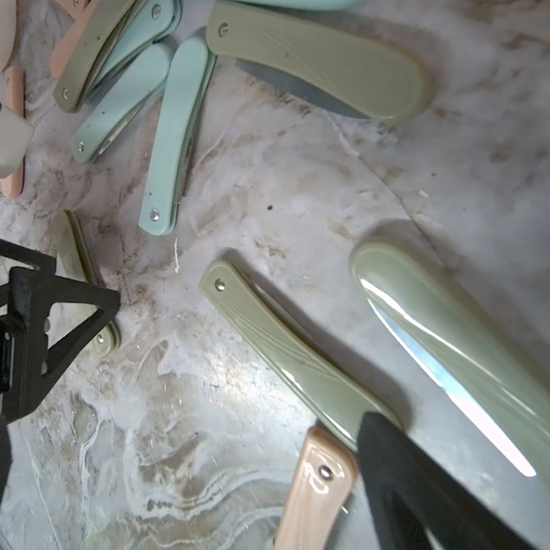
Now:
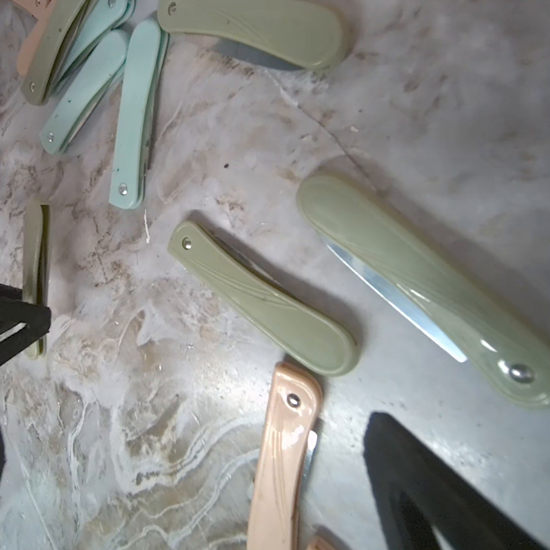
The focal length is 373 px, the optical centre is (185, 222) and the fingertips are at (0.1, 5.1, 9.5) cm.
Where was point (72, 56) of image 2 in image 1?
[109, 64]
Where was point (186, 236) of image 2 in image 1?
[220, 277]
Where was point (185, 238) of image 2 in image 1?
[219, 279]
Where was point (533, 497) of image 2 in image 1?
out of view
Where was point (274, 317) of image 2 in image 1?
[311, 382]
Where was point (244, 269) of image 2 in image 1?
[282, 324]
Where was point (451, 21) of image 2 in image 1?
out of view
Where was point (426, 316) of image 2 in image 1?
[491, 419]
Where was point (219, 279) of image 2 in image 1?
[253, 330]
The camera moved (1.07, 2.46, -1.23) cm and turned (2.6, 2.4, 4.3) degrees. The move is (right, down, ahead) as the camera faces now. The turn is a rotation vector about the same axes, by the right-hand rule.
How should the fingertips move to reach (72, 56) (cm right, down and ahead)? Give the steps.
Match in image 1: (109, 64)
Lens distortion: small
Without the rotation = (109, 64) rotated by (-2.6, -2.4, -4.3) degrees = (83, 89)
Disparity in y = 89 - 56 = 33 px
Pixels from centre = 89 - 222 = -133 px
Depth = (focal length * move down - pixels from centre * move ahead) / disparity = (373 * 2.46 - (-133) * (-1.23)) / 33 = (917.58 - 163.59) / 33 = 753.99 / 33 = 22.8 cm
Right of the camera: about -6.9 cm
Down from the camera: about -9.4 cm
From the fingertips = (right, down, depth) - fingertips = (-6.9, -9.4, 22.8) - (0.1, 5.1, 9.5) = (-7.0, -14.5, 13.3) cm
If I closed now, would that point be between the fingertips? no
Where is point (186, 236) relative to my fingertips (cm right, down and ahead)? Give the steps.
Match in image 1: (220, 277)
Lens distortion: small
Without the rotation = (220, 277) rotated by (-2.6, -2.4, -4.3) degrees = (209, 292)
Disparity in y = 292 - 236 = 56 px
Pixels from centre = 292 - 222 = 70 px
Depth = (focal length * move down - pixels from centre * move ahead) / disparity = (373 * 2.46 - 70 * (-1.23)) / 56 = (917.58 - (-86.1)) / 56 = 1003.68 / 56 = 17.9 cm
Right of the camera = (x - centre x) * depth / focal length = (186 - 185) * 17.9 / 373 = 0.0 cm
Down from the camera = (y - centre y) * depth / focal length = (236 - 222) * 17.9 / 373 = 0.7 cm
From the fingertips = (right, down, depth) - fingertips = (0.0, 0.7, 17.9) - (0.1, 5.1, 9.5) = (-0.1, -4.4, 8.4) cm
If I closed now, would that point be between the fingertips? no
